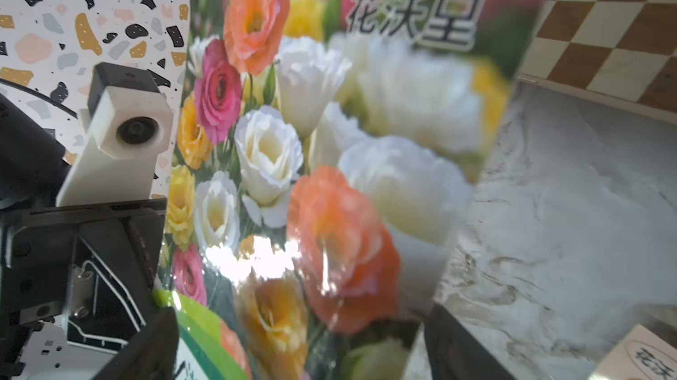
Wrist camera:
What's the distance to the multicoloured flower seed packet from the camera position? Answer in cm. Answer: 6.6 cm
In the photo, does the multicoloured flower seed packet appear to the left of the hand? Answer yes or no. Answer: no
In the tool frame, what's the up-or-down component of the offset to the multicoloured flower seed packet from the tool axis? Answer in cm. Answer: up: 7.9 cm
